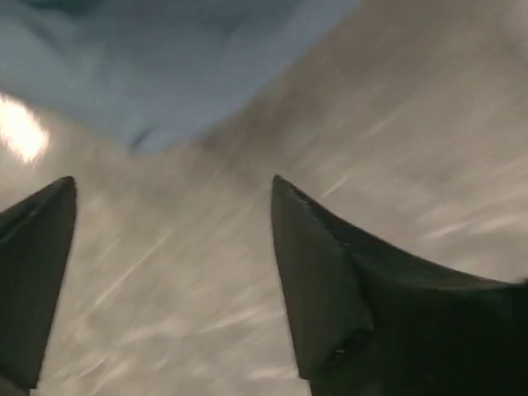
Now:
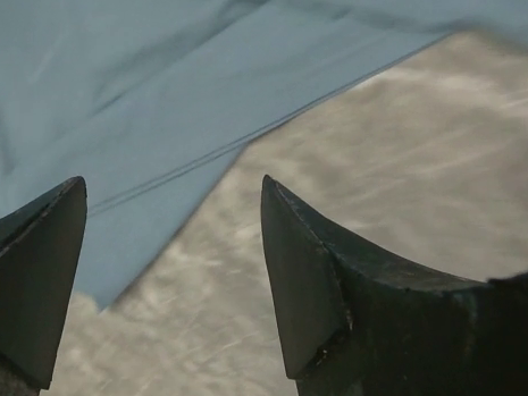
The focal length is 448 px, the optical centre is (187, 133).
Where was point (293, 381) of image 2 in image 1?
on the gripper
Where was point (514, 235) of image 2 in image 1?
[486, 116]
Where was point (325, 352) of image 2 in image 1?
on the gripper
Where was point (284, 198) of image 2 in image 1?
on the gripper
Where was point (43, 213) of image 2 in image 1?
on the gripper
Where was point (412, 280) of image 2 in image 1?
on the gripper
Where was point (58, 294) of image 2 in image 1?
on the gripper
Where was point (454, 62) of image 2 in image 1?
out of view
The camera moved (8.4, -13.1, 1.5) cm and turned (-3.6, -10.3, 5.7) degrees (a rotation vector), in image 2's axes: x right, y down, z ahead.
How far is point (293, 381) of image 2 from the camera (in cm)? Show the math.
Same point in image 1: it moves with the camera, so can't triangulate
Depth ≈ 10.1 cm
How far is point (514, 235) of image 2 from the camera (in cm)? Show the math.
Same point in image 1: (486, 116)
Lens distortion: too large to triangulate
Depth ≈ 29.6 cm
